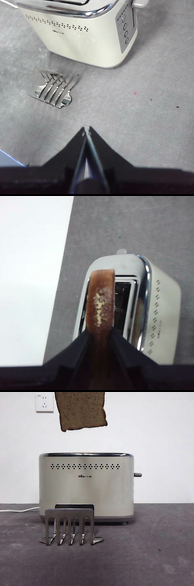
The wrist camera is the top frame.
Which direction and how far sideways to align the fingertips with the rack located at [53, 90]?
left: 9.1 cm
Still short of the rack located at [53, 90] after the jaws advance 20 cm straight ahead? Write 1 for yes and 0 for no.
1
